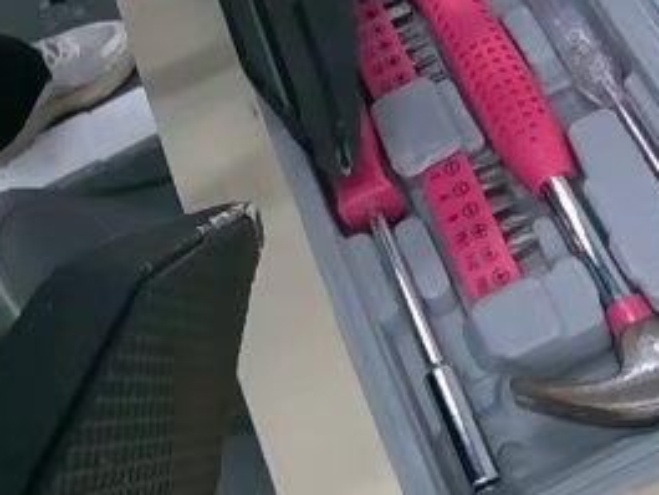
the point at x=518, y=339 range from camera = 10.3 in
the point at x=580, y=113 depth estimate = 11.4 in
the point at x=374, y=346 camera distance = 10.8 in
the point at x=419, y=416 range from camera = 10.6 in
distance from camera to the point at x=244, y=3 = 11.0 in
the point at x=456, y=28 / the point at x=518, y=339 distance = 4.2 in
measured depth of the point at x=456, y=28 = 12.2 in
